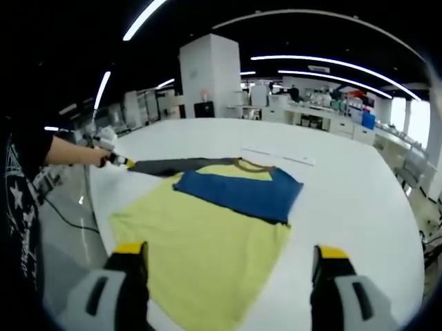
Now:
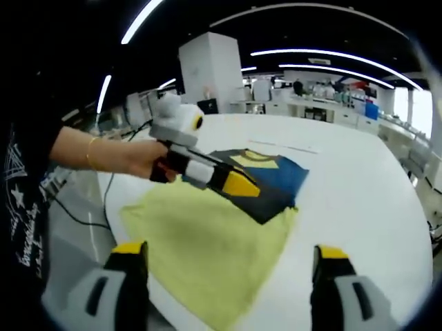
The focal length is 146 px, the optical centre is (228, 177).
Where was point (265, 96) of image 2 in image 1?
[262, 101]
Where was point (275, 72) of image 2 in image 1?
[274, 77]
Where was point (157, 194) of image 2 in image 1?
[147, 201]
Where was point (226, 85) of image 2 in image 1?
[224, 89]
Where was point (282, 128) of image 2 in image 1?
[278, 136]
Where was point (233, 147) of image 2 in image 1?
[226, 155]
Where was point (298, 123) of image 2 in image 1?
[293, 131]
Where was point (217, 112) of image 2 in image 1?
[213, 115]
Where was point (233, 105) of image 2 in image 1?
[230, 109]
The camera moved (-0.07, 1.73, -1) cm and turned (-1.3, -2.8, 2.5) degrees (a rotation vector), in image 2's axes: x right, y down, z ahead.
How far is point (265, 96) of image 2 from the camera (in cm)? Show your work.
Match in image 1: (262, 101)
Lens distortion: too large to triangulate
Depth by eye ≈ 225.5 cm
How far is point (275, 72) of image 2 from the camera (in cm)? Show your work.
Match in image 1: (274, 77)
Lens distortion: too large to triangulate
Depth by eye ≈ 488.7 cm
